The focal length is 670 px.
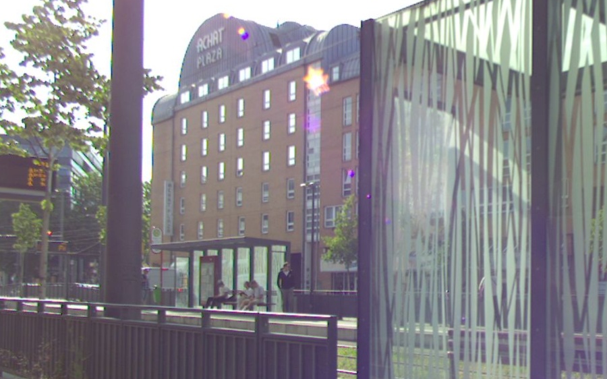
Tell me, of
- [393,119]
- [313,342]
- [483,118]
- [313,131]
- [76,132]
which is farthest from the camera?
[313,131]

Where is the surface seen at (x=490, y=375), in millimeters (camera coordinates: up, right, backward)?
(-2943, 3033, -10428)

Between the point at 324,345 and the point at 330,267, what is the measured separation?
119ft

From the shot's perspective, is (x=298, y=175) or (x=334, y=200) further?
(x=298, y=175)

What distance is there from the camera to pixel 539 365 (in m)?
11.7

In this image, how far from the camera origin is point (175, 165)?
76.6 metres

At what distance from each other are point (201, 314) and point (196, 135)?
69.2 m

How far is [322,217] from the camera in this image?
182ft

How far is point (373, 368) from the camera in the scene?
11496 millimetres

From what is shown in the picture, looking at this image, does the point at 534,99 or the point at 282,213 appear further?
the point at 282,213

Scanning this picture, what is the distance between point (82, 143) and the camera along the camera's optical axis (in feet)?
33.6

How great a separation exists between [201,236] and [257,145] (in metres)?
12.6

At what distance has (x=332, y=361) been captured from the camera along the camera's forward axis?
13.0 meters

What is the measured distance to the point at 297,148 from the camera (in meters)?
59.0

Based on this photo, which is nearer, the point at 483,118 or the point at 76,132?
the point at 483,118

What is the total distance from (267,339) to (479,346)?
6811 mm

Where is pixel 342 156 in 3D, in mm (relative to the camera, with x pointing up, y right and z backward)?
(2470, 3228, -54274)

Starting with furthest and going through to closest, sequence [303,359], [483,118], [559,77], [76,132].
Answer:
[303,359], [76,132], [483,118], [559,77]

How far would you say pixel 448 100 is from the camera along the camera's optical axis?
11.4ft

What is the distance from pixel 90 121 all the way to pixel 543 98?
8310 millimetres

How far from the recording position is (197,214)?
236 ft

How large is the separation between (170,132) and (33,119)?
228ft

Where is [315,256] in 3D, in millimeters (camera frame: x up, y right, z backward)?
(-4490, 927, -46662)
